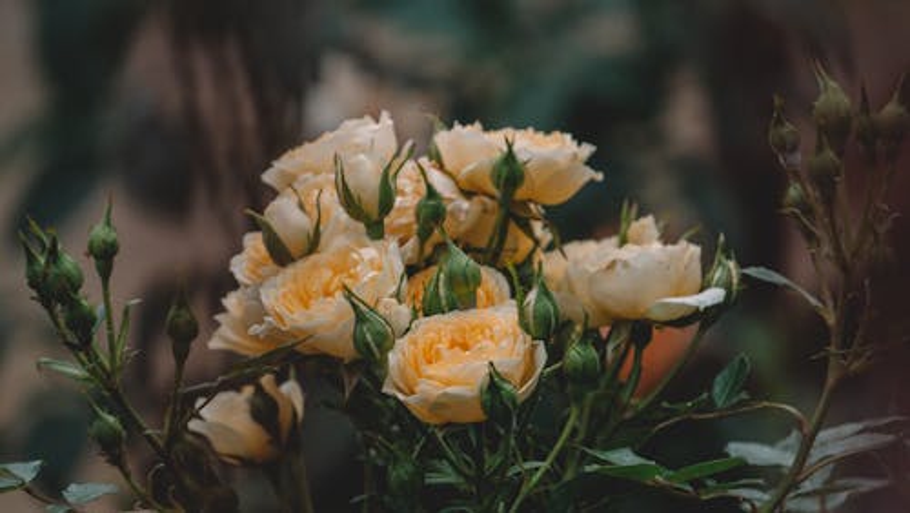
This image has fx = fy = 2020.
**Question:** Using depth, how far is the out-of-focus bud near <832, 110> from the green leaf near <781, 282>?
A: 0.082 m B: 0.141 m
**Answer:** A

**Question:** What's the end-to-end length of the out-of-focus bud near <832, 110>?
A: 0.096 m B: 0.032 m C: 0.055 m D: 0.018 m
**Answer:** B

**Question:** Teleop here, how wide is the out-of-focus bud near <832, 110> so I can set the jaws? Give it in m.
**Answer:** 0.014 m.

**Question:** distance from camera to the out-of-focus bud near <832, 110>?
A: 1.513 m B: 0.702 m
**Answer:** B

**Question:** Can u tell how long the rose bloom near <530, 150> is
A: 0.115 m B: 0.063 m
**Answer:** B

